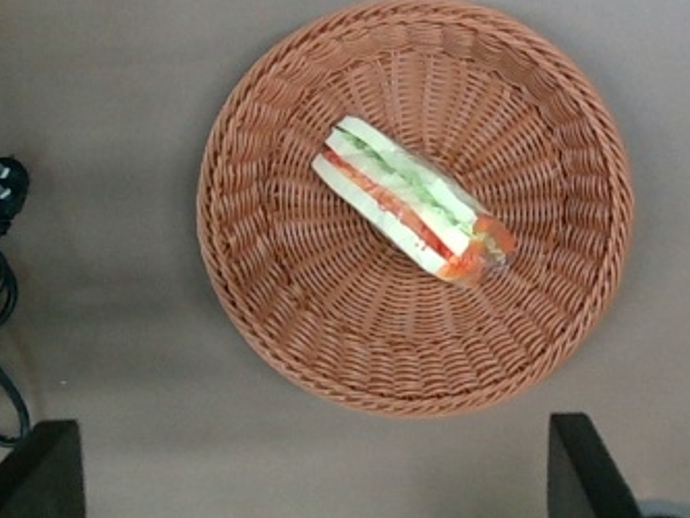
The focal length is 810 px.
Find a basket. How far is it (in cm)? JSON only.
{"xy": [452, 77], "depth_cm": 56.8}
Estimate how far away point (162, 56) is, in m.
0.57
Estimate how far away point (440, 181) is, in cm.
49.4
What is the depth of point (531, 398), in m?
0.64
